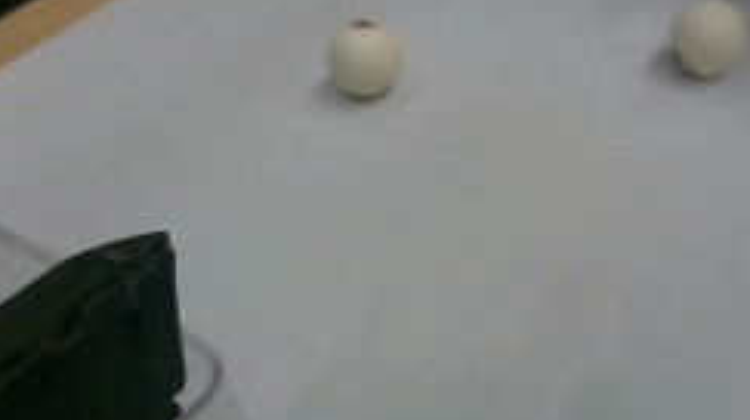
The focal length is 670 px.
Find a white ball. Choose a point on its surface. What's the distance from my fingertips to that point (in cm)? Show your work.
Where the fingertips would meet: at (508, 273), depth ≈ 11.2 cm
White ball: at (362, 50), depth ≈ 35.2 cm
Ahead = object depth - fingertip depth = 35.2 - 11.2 = 24.0 cm
Right of the fingertips ≈ -5.4 cm
Down from the fingertips ≈ -10.3 cm
Straight-line distance = √(ahead² + right² + down²) = √(24.0² + (-5.4)² + (-10.3)²) = 26.7 cm
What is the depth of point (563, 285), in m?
0.284
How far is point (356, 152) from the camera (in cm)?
34.7
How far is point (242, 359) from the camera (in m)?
0.267
